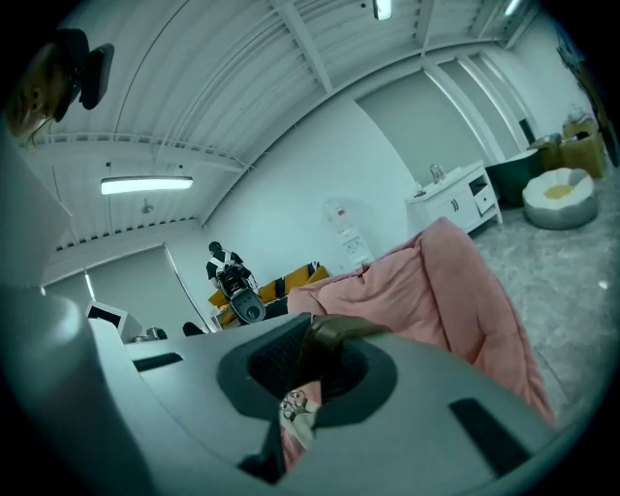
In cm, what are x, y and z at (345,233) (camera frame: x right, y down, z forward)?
(43.3, -14.5, 179.1)

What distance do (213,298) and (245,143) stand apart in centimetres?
296.8

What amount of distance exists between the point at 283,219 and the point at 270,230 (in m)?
0.321

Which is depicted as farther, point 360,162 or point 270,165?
point 270,165

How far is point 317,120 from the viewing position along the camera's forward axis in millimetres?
1825

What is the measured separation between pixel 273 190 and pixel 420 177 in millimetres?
2208

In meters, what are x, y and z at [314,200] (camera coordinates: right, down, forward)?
(0.055, -0.678, 2.120)

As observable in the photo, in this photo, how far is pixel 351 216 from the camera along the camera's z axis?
1955 mm

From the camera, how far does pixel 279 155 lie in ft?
7.030

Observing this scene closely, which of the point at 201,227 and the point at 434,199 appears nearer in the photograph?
the point at 434,199

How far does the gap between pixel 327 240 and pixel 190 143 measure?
2.352 meters

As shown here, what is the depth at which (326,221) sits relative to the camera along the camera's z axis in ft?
7.004

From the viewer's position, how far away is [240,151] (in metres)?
2.054

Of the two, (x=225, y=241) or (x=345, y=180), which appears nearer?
(x=345, y=180)

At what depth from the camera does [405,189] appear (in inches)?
65.42

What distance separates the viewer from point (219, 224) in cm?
292.9

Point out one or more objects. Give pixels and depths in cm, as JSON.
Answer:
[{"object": "seat", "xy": [435, 281], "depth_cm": 31.7}]

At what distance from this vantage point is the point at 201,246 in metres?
2.976
